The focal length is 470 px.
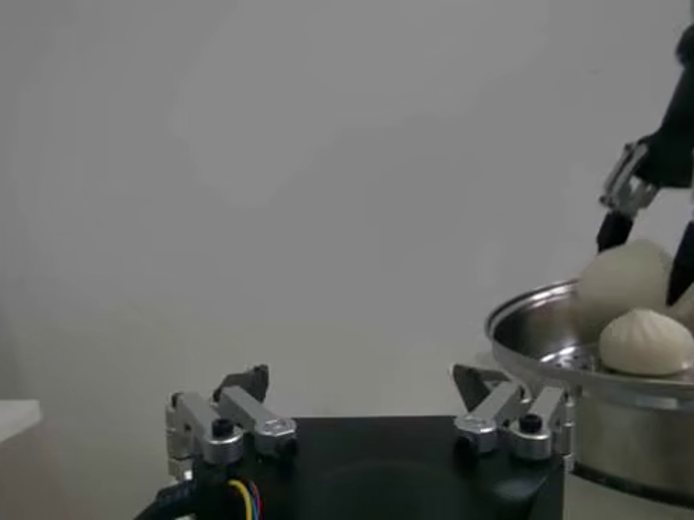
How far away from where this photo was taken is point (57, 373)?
0.715 m

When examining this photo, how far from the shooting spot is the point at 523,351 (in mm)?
458

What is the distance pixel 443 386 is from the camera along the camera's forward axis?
71.5 cm

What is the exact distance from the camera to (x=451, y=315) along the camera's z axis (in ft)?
2.294

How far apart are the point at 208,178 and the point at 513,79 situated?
453 mm

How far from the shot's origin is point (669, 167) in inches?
14.01

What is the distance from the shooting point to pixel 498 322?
426 millimetres

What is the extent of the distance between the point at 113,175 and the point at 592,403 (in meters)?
0.662

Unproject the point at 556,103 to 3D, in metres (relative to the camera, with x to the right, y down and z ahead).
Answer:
(0.292, -0.218, 0.653)

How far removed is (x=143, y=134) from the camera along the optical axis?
0.663 m

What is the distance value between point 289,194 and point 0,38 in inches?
18.19

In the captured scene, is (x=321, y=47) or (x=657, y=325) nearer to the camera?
(x=657, y=325)

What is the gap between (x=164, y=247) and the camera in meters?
0.686

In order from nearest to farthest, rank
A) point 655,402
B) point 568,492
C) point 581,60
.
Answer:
point 655,402 → point 568,492 → point 581,60

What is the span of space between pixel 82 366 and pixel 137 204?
273mm

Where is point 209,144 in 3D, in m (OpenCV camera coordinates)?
(-0.198, -0.165, 0.665)

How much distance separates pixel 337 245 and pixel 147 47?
38.6cm

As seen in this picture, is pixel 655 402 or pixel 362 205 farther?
pixel 362 205

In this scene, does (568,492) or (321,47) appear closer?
(568,492)

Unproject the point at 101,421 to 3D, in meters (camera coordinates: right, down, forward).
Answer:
(-0.393, 0.258, 0.725)

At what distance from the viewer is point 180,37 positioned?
0.643 meters

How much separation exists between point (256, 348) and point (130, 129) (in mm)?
370

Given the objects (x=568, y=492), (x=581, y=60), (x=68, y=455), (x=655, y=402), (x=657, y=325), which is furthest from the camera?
(x=68, y=455)
